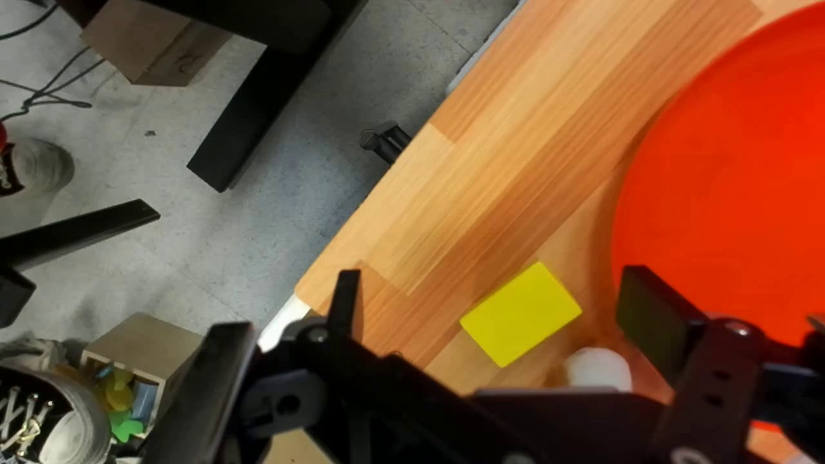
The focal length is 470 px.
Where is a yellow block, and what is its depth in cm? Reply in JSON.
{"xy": [531, 308], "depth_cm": 18.9}
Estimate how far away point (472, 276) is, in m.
0.227
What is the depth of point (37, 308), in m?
0.899
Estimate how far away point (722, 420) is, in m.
0.074
